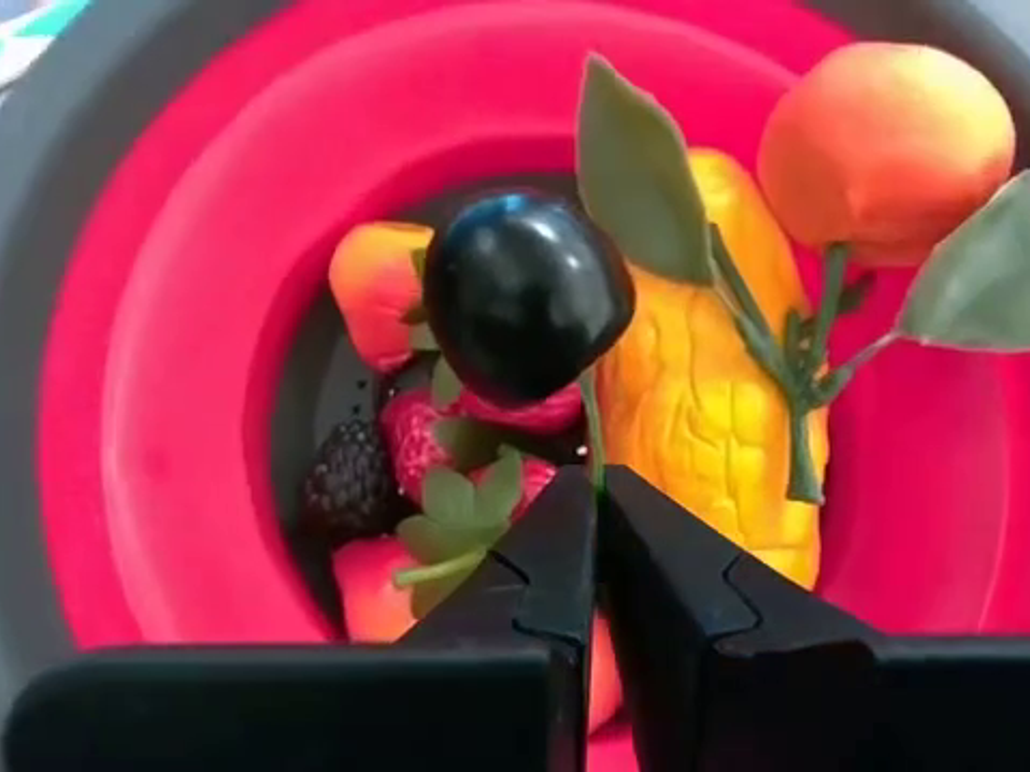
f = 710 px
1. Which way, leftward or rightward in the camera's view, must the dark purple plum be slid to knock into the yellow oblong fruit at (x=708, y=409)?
rightward
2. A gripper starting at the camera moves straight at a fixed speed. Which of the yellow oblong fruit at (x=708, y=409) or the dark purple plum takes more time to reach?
the yellow oblong fruit
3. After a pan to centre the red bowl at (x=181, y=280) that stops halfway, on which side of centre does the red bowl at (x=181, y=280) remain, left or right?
left
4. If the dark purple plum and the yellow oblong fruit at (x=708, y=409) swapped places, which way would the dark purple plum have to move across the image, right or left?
right
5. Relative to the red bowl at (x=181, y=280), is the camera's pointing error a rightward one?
yes
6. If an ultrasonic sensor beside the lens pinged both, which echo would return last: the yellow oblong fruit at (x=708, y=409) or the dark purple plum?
the yellow oblong fruit
